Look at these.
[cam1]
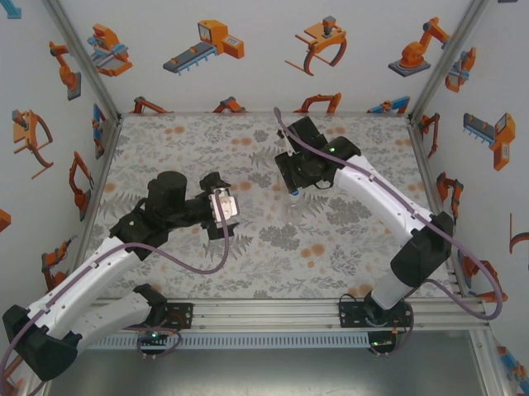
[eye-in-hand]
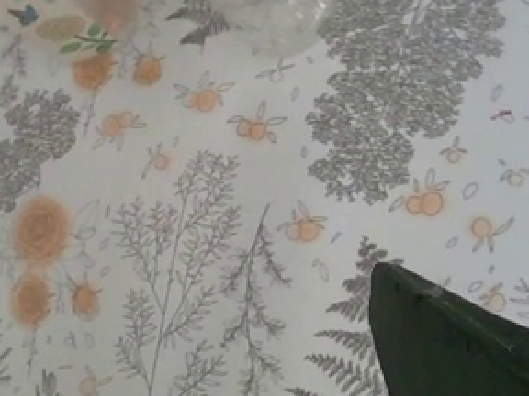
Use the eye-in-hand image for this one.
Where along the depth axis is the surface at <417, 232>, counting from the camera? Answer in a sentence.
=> It's 35.7 cm away.
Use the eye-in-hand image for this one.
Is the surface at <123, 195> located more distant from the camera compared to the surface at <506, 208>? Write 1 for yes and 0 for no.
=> 1
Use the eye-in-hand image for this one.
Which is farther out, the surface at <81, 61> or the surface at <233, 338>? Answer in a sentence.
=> The surface at <81, 61> is the farther one.
